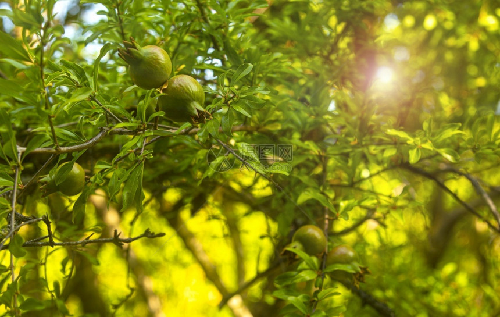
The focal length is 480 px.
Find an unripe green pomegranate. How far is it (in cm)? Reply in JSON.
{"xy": [146, 64], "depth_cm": 52.0}
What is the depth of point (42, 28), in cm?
45.2
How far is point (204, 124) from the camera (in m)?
0.539
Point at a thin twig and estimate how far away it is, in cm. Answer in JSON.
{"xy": [14, 230], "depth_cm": 46.5}
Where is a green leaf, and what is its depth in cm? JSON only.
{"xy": [134, 189], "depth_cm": 52.7}
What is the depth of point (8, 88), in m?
0.441
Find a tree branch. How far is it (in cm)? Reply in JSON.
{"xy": [70, 148], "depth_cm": 47.5}
